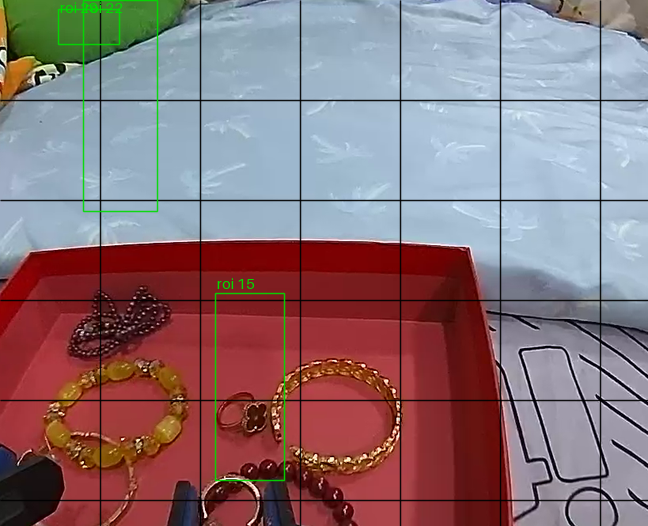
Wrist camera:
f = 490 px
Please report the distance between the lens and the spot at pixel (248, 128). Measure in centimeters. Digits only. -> 38.0
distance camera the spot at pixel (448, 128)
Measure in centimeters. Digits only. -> 37.1
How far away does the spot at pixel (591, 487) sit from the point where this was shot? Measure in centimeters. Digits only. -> 17.3
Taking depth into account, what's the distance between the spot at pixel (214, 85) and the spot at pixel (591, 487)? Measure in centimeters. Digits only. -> 47.4
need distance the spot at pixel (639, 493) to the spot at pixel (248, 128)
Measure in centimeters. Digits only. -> 35.3
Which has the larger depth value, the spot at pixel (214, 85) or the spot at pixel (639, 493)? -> spot at pixel (214, 85)
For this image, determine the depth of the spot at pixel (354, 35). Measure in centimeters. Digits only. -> 65.3
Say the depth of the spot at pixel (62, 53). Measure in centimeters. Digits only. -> 69.3
